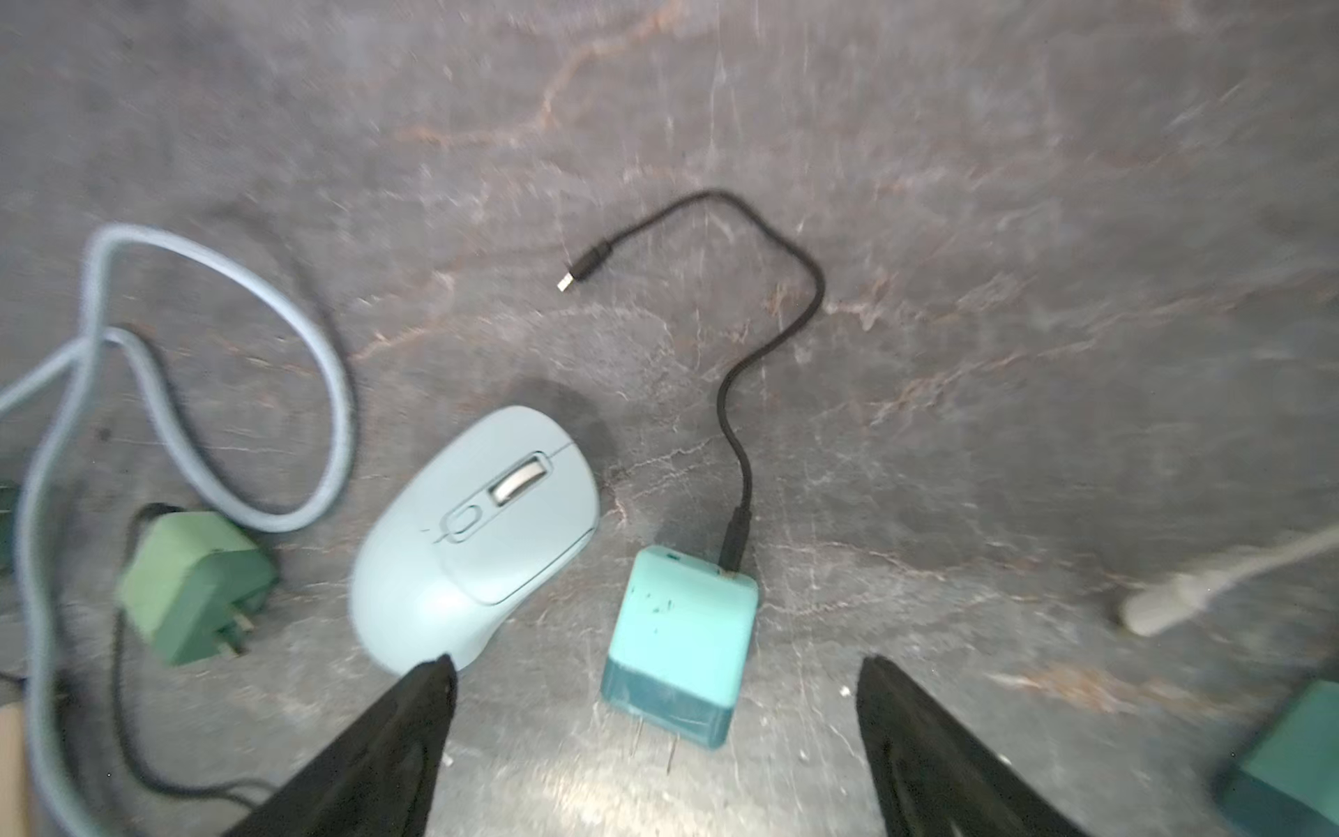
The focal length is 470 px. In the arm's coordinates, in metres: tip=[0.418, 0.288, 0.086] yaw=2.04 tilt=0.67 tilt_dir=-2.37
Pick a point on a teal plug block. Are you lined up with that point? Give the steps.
Teal plug block: at (681, 636)
Going straight down, the gripper lands at: (695, 622)
Gap right in the picture ~ -0.004 m
Gap up in the picture ~ -0.004 m
Picture right, in the arm's axes = (cos(yaw), sin(yaw)) = (cos(2.04), sin(2.04)) = (-0.452, 0.892)
Picture up, in the arm's axes = (-sin(yaw), cos(yaw)) = (-0.892, -0.452)
Move = gap right * picture right + gap up * picture up = -0.004 * (-0.452, 0.892) + (-0.004) * (-0.892, -0.452) = (0.005, -0.002) m
Target = tip + move = (0.418, 0.288) + (0.005, -0.002) = (0.423, 0.286) m
Distance to move = sqrt(0.005**2 + (-0.002)**2) = 0.005 m
Lined up (within 0.02 m)? 0.005 < 0.02, so yes
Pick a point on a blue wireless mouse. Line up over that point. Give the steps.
Blue wireless mouse: at (472, 535)
Going straight down, the gripper lands at: (695, 622)
Gap right in the picture ~ -0.072 m
Gap up in the picture ~ 0.023 m
Picture right, in the arm's axes = (cos(yaw), sin(yaw)) = (cos(2.04), sin(2.04)) = (-0.452, 0.892)
Picture up, in the arm's axes = (-sin(yaw), cos(yaw)) = (-0.892, -0.452)
Move = gap right * picture right + gap up * picture up = -0.072 * (-0.452, 0.892) + 0.023 * (-0.892, -0.452) = (0.012, -0.075) m
Target = tip + move = (0.418, 0.288) + (0.012, -0.075) = (0.430, 0.213) m
Distance to move = sqrt(0.012**2 + (-0.075)**2) = 0.076 m
Lined up to begin with (within 0.02 m)? 0.076 >= 0.02, so no
